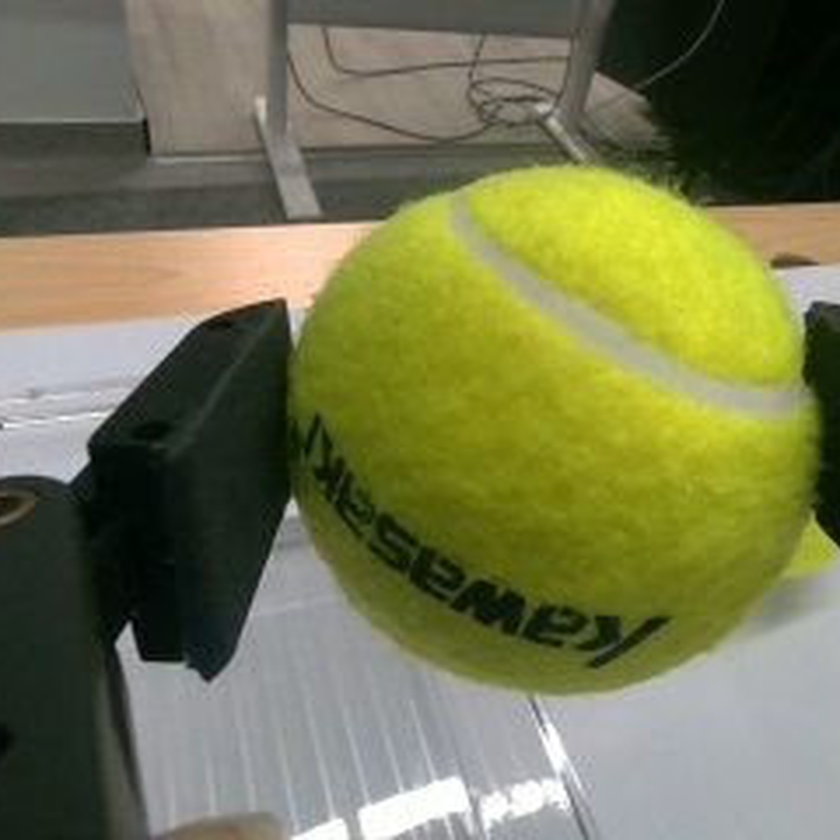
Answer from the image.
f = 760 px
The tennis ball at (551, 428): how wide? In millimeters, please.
67 millimetres
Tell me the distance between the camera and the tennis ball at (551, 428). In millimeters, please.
81 millimetres
